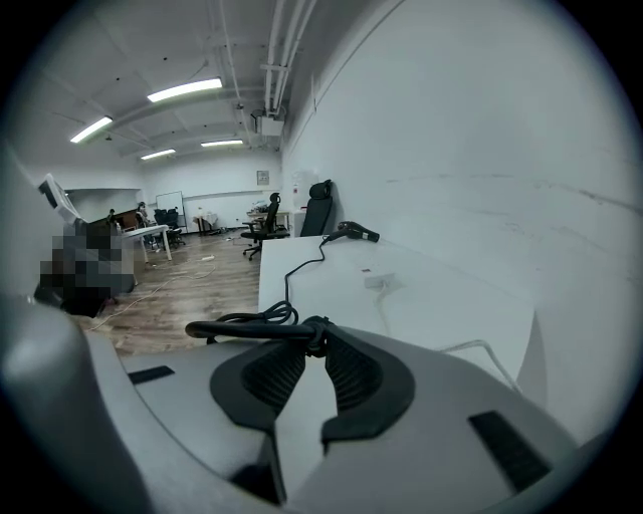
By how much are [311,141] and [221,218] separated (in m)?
4.525

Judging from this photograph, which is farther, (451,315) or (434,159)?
(434,159)

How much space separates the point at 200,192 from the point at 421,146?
616.8 centimetres

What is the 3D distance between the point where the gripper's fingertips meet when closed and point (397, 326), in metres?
0.200

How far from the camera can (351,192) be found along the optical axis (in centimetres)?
104.1

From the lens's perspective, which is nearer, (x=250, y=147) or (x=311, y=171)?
(x=311, y=171)

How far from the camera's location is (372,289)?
1.123 feet

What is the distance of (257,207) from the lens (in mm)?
3255

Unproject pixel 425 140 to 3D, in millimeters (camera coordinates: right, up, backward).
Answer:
(417, 445, -441)

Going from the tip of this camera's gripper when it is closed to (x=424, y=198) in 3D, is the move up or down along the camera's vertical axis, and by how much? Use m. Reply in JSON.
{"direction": "up", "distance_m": 0.272}

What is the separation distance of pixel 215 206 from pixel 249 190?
1342 mm

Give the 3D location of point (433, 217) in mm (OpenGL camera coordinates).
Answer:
(433, 137, -490)

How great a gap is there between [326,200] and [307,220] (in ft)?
1.128

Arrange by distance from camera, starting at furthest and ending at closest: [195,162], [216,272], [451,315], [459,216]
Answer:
1. [195,162]
2. [216,272]
3. [459,216]
4. [451,315]

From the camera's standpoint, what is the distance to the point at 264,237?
2490 mm

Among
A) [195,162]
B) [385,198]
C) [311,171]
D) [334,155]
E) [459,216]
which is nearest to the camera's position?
[459,216]

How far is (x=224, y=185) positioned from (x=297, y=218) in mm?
4495

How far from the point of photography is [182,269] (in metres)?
2.176

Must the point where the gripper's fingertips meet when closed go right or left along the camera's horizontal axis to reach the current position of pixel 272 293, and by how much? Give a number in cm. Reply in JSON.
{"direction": "left", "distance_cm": 9.8}

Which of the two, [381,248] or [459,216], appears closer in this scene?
[459,216]

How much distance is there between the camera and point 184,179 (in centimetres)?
398.4

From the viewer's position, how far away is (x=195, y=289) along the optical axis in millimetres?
1644

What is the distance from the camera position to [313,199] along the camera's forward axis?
4.975ft

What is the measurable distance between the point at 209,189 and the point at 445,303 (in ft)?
20.381

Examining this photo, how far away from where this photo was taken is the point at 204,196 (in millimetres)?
4372

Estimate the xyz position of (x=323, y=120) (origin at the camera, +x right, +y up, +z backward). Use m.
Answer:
(0.040, 1.406, -1.313)

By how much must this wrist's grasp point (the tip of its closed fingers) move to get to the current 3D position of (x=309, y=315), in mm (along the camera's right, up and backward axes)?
(-10, -61, -159)
